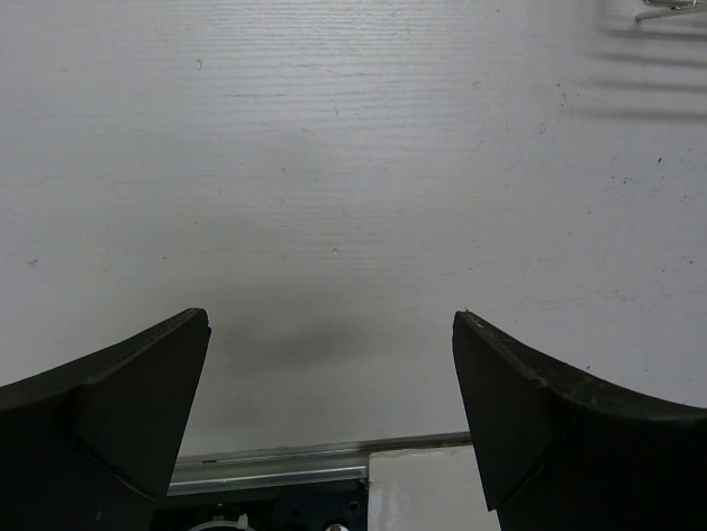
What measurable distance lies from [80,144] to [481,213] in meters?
0.230

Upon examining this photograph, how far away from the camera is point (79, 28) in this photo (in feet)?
0.716

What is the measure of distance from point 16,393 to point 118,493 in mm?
32

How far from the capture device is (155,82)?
9.02 inches

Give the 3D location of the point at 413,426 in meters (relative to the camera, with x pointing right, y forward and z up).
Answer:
(0.041, 0.302, -0.111)

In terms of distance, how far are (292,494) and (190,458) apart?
0.073 meters

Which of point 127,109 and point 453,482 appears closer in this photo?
point 127,109

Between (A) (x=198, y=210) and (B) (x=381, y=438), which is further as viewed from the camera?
(B) (x=381, y=438)

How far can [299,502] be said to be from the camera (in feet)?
0.976

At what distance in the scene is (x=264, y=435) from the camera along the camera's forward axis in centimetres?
28.8

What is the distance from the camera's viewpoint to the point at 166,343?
116 mm

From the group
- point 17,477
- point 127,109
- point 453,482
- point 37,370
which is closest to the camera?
point 17,477

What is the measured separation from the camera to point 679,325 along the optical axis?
0.312m

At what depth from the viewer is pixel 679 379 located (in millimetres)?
323

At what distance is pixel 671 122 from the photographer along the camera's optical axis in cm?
27.5

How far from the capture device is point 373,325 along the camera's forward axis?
279 mm

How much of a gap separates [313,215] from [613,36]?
202mm

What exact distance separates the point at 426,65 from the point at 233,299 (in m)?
0.174

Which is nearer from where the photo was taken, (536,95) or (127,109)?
(127,109)

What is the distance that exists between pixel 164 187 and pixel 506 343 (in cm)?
20.4

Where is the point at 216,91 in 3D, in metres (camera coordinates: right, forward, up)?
(-0.073, 0.234, 0.093)

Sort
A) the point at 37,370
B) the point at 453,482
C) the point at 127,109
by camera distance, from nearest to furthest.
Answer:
the point at 127,109 < the point at 37,370 < the point at 453,482

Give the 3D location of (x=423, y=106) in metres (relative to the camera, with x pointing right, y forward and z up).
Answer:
(0.039, 0.251, 0.090)
